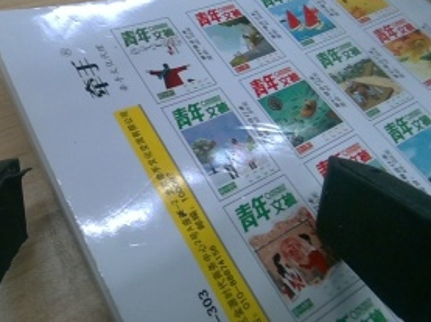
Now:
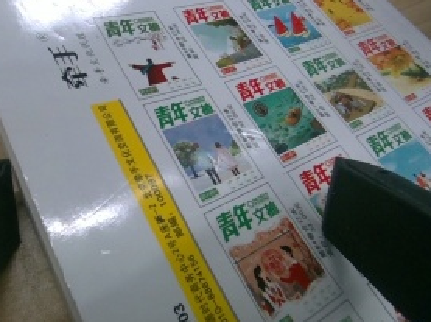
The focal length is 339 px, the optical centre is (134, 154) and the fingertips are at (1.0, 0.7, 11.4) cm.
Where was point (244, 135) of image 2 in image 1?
[260, 130]
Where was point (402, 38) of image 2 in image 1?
[421, 21]
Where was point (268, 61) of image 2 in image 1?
[281, 56]
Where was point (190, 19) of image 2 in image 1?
[203, 21]
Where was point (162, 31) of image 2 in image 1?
[176, 36]
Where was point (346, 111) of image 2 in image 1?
[362, 100]
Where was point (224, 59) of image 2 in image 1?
[238, 58]
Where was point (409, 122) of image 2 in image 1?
[430, 106]
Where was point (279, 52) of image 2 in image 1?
[292, 46]
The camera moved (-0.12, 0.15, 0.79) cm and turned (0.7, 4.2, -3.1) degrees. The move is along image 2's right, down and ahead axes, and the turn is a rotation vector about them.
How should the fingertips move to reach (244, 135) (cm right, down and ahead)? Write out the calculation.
In image 1: (260, 130)
Lens distortion: small
Corrected for the turn = (260, 130) rotated by (-0.7, -4.2, 3.1) degrees = (233, 141)
Disparity in x = 233 - 244 = -11 px
Pixels from centre = 233 - 134 = 99 px
Depth = (focal length * move right - pixels from centre * move ahead) / disparity = (339 * (-0.12) - 99 * 0.79) / (-11) = (-40.68 - 78.21) / (-11) = -118.89 / (-11) = 10.8 cm
Right of the camera = (x - centre x) * depth / focal length = (244 - 134) * 10.8 / 339 = 3.5 cm
Down from the camera = (y - centre y) * depth / focal length = (135 - 154) * 10.8 / 339 = -0.6 cm
Offset = (right, down, depth) - fingertips = (3.5, -0.6, 10.8) - (1.0, 0.7, 11.4) = (2.5, -1.3, -0.6) cm
Would the fingertips close on that exact spot? maybe
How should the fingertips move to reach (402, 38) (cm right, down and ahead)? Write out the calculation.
In image 1: (421, 21)
Lens distortion: small
Corrected for the turn = (421, 21) rotated by (-0.7, -4.2, 3.1) degrees = (386, 47)
Disparity in x = 386 - 402 = -16 px
Pixels from centre = 386 - 134 = 252 px
Depth = (focal length * move right - pixels from centre * move ahead) / disparity = (339 * (-0.12) - 252 * 0.79) / (-16) = (-40.68 - 199.08) / (-16) = -239.76 / (-16) = 15.0 cm
Right of the camera ≈ 12.0 cm
Down from the camera ≈ -5.2 cm
Offset = (right, down, depth) - fingertips = (12.0, -5.2, 15.0) - (1.0, 0.7, 11.4) = (11.0, -5.9, 3.6) cm
Would the fingertips close on that exact spot? no
